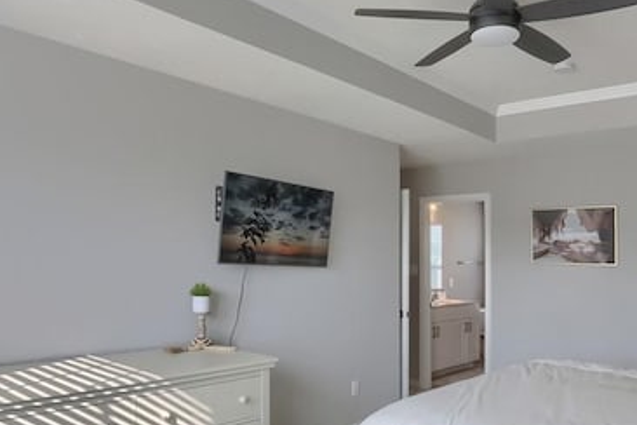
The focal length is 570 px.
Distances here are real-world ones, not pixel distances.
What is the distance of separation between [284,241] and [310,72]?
1.21 meters

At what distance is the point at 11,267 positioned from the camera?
9.11 feet

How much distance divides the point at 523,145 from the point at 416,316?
87.8 inches

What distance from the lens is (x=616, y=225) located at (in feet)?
15.7

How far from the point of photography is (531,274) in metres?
5.25

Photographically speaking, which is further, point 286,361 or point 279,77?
point 286,361

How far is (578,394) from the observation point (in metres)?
2.55

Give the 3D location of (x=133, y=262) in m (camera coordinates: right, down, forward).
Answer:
(-1.01, 0.28, 3.24)

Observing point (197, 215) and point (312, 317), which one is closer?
point (197, 215)

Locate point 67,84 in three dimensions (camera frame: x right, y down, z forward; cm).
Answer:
(-124, -62, 302)

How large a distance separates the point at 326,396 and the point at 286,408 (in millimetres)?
416

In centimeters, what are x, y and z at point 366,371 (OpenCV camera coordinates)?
(40, 133, 464)

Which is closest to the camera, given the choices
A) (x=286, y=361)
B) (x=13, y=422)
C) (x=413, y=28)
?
(x=13, y=422)

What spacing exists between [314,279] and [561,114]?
7.62ft

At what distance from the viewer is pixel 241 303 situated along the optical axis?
3766 millimetres

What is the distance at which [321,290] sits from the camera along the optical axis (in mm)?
4307

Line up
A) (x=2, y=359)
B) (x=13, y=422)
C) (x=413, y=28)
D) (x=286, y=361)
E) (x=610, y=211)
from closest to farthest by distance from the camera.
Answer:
(x=13, y=422), (x=2, y=359), (x=413, y=28), (x=286, y=361), (x=610, y=211)

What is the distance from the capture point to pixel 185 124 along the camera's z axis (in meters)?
3.53

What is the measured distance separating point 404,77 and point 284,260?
1476 millimetres

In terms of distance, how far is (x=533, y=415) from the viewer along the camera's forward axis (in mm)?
2250

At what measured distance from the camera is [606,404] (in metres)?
2.38

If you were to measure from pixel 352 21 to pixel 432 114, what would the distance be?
1.14 meters
